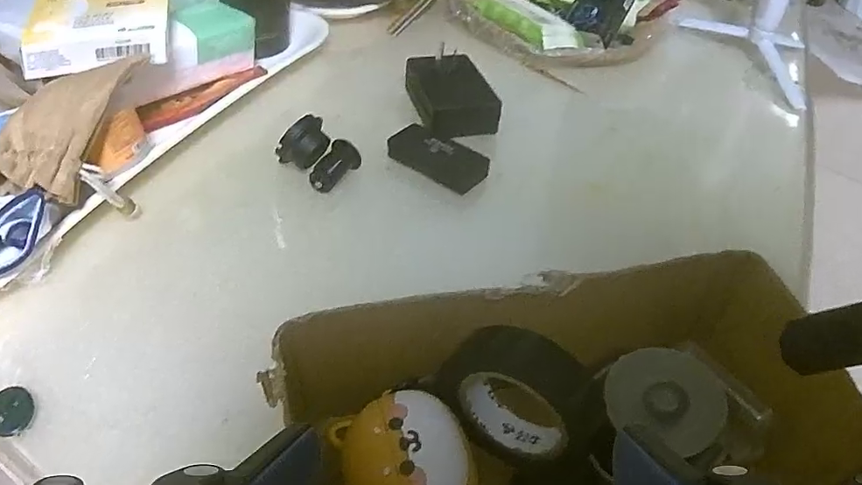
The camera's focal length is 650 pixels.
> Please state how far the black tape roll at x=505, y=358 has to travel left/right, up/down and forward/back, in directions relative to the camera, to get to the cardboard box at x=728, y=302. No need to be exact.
right by 5 inches; up by 1 inch; forward by 2 inches
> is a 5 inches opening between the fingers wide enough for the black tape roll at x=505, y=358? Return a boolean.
true
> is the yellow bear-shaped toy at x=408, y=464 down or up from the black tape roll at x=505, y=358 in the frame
down
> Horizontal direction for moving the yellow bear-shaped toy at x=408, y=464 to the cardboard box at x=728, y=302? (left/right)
right
